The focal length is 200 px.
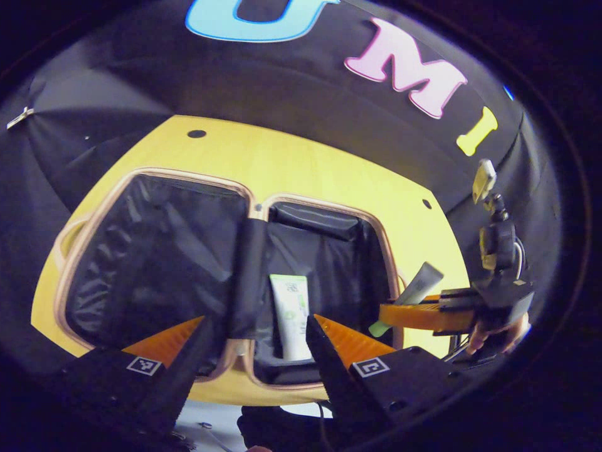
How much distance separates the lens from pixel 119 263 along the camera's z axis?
19.2 centimetres

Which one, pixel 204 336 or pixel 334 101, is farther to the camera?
pixel 334 101

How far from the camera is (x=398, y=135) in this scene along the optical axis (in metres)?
0.529

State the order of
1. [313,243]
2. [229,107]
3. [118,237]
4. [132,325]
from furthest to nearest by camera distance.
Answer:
[229,107] → [313,243] → [118,237] → [132,325]

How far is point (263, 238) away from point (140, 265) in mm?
185

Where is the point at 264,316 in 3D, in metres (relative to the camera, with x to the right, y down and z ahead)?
(-0.046, 0.141, 0.247)

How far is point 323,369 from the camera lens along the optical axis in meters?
0.087

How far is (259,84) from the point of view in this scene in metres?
0.388

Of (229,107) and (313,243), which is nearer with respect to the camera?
(313,243)

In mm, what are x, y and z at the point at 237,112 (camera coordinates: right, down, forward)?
(-170, -388, 486)

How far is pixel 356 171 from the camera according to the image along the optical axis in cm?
60.9

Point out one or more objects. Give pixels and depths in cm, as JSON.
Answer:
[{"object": "yellow wooden tabletop", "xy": [299, 169], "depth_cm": 50.5}, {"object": "suitcase", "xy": [227, 188], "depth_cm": 30.0}]

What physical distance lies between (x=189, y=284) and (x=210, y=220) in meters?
0.115

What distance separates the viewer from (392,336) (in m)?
0.231

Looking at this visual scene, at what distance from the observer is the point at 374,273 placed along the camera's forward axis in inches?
12.91

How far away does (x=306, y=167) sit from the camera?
523mm

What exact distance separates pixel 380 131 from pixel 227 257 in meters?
0.585

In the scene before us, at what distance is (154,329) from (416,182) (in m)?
0.977
